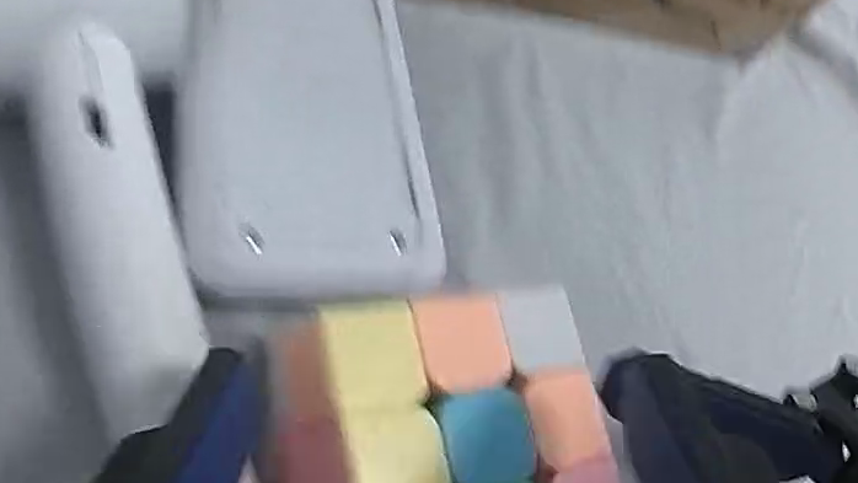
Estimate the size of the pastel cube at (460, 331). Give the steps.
True size ≈ 1.9 cm
Opposite edges: (453, 295), (473, 391)
Size in the image = sqrt((473 - 453)^2 + (391 - 295)^2) = 98 px
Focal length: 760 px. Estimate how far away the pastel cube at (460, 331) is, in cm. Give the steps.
Distance from the camera = focal length * true size / size in the image = 760 * 1.9 / 98 = 14.7 cm
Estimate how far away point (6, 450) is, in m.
0.138
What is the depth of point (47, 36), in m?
0.143
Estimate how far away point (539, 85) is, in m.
0.278
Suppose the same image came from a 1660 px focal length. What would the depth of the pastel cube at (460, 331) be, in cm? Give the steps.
Distance from the camera = focal length * true size / size in the image = 1660 * 1.9 / 98 = 32.2 cm
